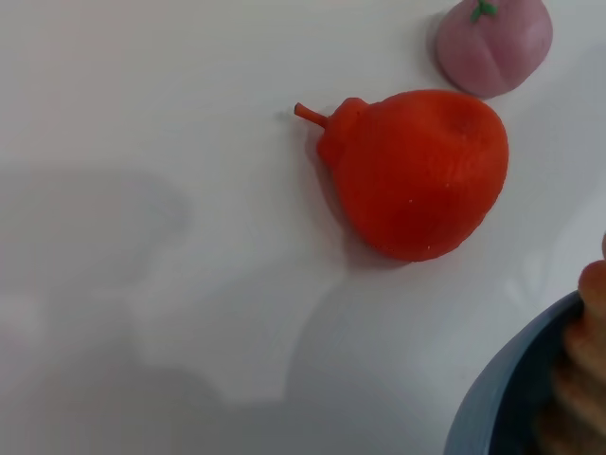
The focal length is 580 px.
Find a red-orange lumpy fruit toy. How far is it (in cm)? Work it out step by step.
Location: (417, 174)
Edges: (333, 185), (508, 166)
Size in pixels = sqrt((508 - 333)**2 + (185 - 166)**2) = 176 px
Real size ~ 8.1 cm
Depth = focal length * real size / size in pixels = 580 * 8.1 / 176 = 26.7 cm
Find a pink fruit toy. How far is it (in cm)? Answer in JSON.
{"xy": [492, 39], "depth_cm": 32.8}
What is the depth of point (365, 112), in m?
0.28
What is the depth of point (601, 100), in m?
0.40
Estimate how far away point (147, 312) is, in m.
0.24
